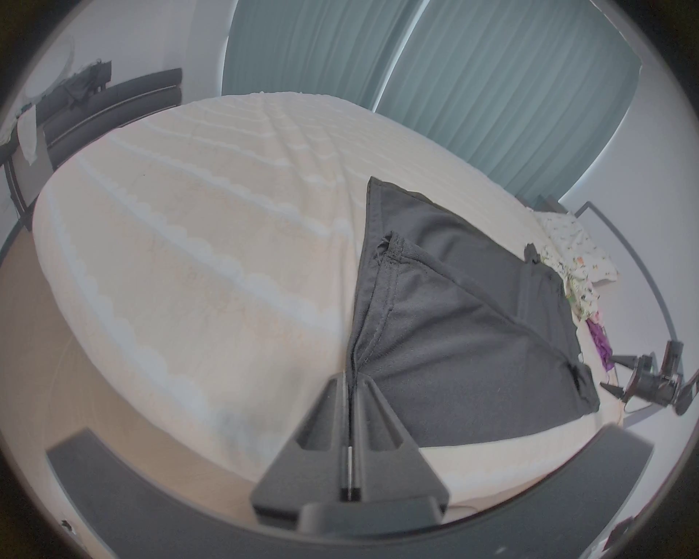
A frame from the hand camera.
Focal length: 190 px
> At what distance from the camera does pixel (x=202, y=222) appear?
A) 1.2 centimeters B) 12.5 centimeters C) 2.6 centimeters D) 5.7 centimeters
B)
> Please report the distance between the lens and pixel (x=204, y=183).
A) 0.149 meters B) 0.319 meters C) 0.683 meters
A)
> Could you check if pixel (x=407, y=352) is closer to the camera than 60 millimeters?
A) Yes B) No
B)
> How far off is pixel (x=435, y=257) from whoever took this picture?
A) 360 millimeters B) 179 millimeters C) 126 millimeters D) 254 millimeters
B)
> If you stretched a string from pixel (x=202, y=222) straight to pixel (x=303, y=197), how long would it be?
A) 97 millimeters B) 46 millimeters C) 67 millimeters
A)
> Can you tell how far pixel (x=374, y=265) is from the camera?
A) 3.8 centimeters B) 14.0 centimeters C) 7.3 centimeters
B)
